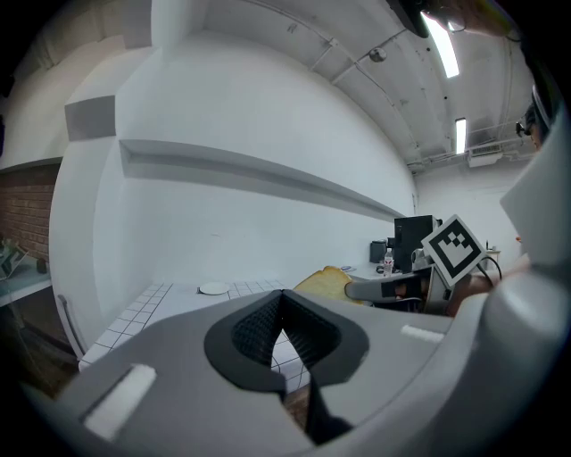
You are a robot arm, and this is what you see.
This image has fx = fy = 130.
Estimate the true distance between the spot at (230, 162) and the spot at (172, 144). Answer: 0.269 m
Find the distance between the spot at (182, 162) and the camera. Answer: 0.504 m
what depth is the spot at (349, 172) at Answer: 0.944 m
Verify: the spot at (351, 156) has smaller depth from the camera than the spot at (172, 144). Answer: no
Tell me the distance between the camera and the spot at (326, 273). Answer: 0.222 m
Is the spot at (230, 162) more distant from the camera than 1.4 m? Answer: no
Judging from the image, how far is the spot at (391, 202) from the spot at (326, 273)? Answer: 1.787 m
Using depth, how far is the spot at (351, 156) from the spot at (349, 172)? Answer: 0.202 m
